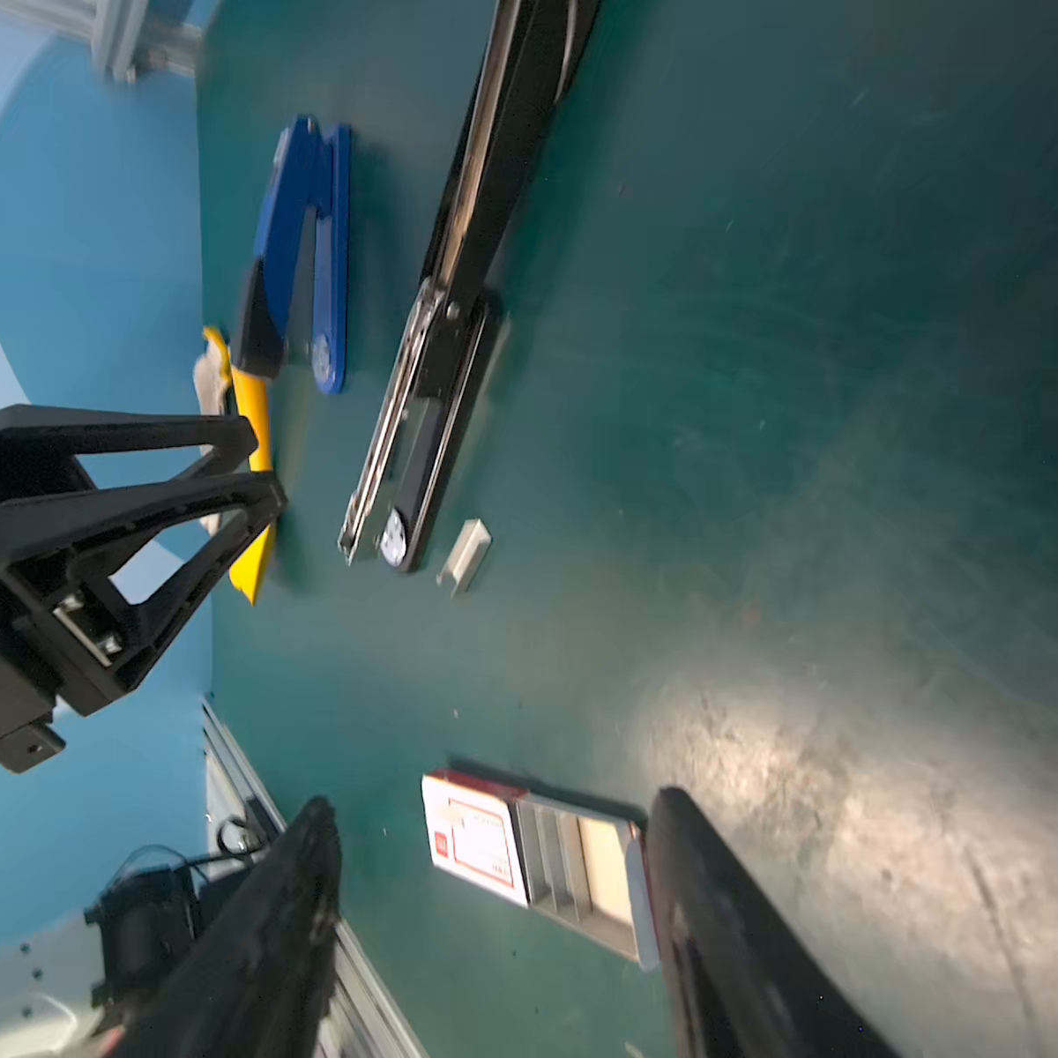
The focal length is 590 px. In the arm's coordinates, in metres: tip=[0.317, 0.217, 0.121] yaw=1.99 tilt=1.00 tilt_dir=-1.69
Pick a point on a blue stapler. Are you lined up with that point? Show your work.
Blue stapler: pixel (310, 163)
Going straight down, the gripper lands at: (799, 677)
Offset right in the image ≈ -0.272 m
Offset up in the image ≈ 0.224 m
Image right, in the arm's axes = (cos(yaw), sin(yaw)) = (cos(1.99), sin(1.99)) = (-0.407, 0.913)
Image up, in the arm's axes = (-sin(yaw), cos(yaw)) = (-0.913, -0.407)
Move = offset right × image right + offset up × image up = -0.272 × (-0.407, 0.913) + 0.224 × (-0.913, -0.407) = (-0.094, -0.340) m
Target = tip + move = (0.317, 0.217) + (-0.094, -0.340) = (0.223, -0.123) m
Distance to move = √((-0.094)² + (-0.340)²) = 0.353 m
Lined up (within 0.02 m)? 0.353 ≥ 0.02, so no
